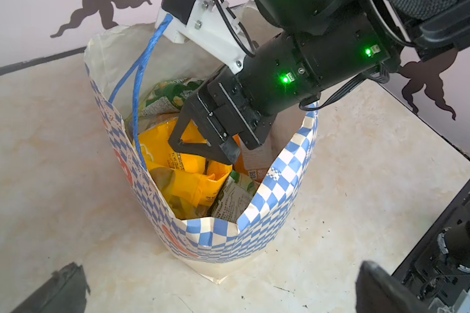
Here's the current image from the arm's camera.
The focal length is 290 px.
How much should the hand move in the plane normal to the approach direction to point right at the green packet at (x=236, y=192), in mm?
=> right 23, then down 116
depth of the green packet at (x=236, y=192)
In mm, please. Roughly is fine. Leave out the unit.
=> 307
